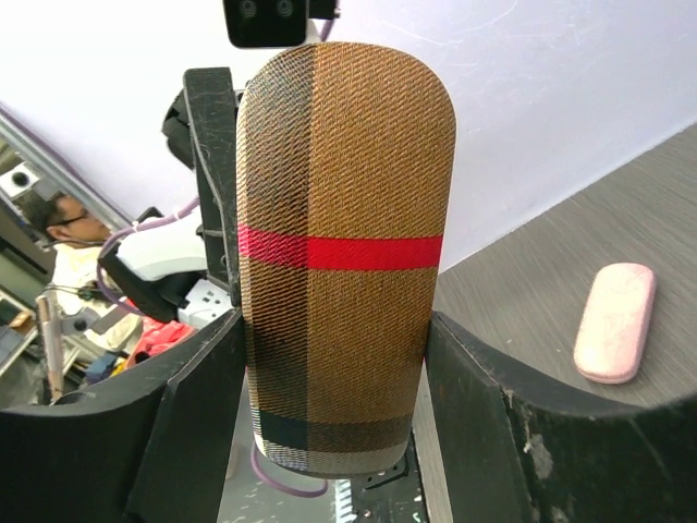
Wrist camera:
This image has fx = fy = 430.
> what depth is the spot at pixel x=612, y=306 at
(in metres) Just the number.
0.483
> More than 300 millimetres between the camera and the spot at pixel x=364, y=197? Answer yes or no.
No
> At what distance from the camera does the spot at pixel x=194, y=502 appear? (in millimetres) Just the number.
93
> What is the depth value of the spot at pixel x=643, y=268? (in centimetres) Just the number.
50.0
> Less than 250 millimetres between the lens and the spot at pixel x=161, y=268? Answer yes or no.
No
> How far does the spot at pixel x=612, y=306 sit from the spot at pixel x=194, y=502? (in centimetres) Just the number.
51.7
